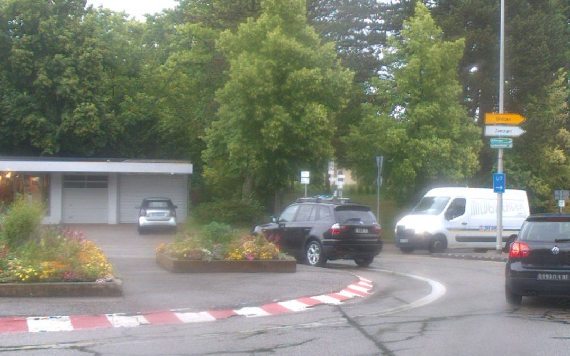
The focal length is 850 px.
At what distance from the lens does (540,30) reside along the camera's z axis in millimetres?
44868

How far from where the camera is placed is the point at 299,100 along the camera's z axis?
36.9 meters

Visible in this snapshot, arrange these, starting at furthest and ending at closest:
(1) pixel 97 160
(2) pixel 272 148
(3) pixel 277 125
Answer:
1. (1) pixel 97 160
2. (2) pixel 272 148
3. (3) pixel 277 125

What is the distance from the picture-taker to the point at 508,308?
12.8 meters

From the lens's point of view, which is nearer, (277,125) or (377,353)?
(377,353)

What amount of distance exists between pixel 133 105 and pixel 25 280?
160 ft

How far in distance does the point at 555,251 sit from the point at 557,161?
32098mm

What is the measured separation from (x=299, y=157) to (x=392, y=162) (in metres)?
4.63

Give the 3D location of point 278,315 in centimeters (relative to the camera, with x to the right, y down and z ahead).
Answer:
(-9, 186, 1225)

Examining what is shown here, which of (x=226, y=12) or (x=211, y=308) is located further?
(x=226, y=12)

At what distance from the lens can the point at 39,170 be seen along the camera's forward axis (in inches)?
1726

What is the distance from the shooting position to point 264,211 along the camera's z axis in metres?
44.5

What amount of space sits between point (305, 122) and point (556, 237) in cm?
2322

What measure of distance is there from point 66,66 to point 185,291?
47.6m

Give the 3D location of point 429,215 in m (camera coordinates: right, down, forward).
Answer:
(5.21, 1.28, 30.54)

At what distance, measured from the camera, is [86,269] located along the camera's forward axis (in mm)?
13321

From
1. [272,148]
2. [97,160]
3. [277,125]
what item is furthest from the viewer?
[97,160]

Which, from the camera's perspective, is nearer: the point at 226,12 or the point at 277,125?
the point at 277,125

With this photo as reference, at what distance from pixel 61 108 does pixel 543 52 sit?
34.4 m

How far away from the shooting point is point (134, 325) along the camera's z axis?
11.2 meters

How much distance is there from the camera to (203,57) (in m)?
52.5

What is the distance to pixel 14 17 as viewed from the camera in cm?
5852

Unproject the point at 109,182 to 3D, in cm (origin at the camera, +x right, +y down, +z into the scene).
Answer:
(-911, 23, 4613)
